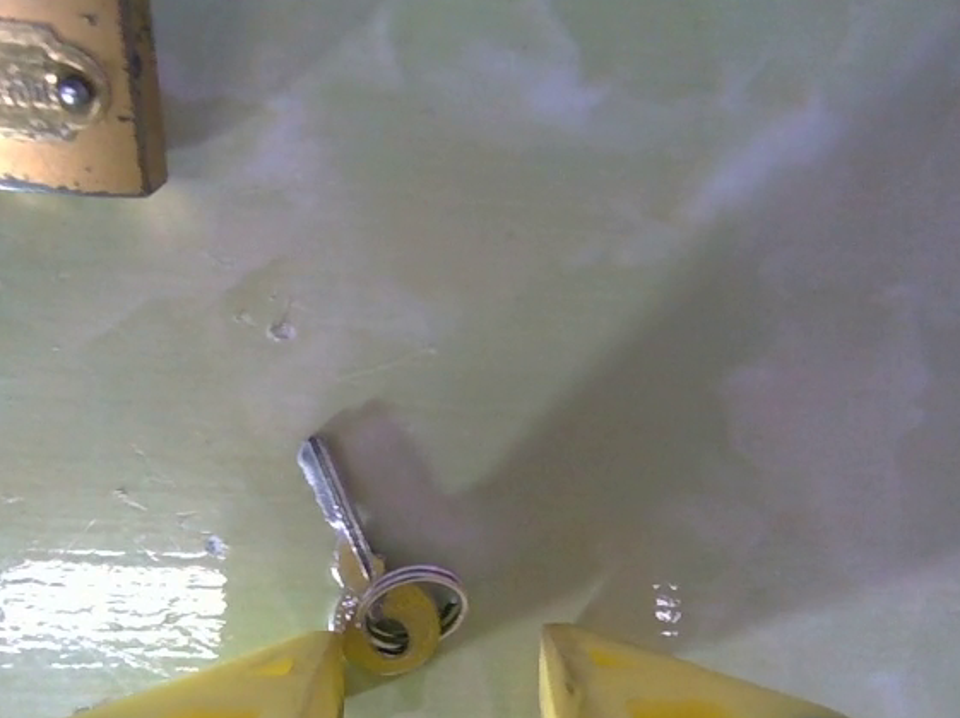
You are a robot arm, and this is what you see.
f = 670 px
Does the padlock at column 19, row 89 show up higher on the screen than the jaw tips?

Yes.

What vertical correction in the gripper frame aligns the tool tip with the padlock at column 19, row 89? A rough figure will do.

Go 3 inches up.

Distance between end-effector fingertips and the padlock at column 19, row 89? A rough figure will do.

The gap is 3 inches.

